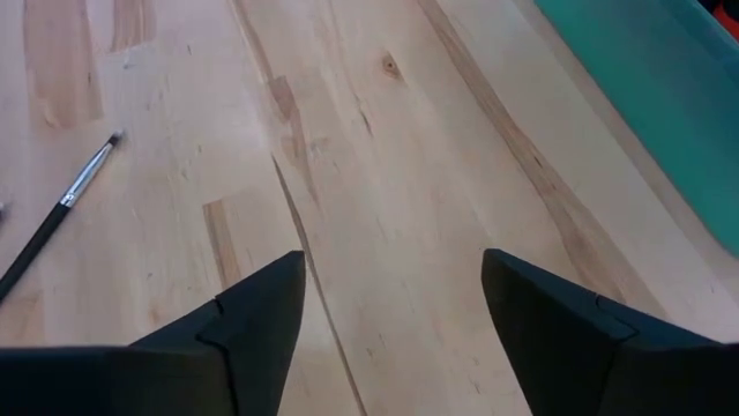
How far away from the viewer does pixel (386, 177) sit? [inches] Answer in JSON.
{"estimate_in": 7.9}
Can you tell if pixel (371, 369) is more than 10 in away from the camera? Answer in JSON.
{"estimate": false}
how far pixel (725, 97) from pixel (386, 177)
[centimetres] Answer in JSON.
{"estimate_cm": 14.6}
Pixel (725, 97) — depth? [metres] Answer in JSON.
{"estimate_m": 0.150}
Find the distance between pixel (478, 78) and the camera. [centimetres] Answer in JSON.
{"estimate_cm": 22.0}
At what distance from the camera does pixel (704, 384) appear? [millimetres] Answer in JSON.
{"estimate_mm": 46}
